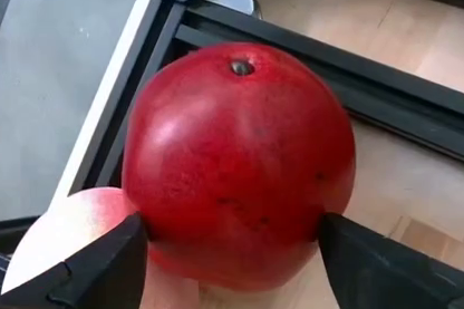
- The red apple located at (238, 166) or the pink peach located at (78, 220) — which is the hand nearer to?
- The red apple
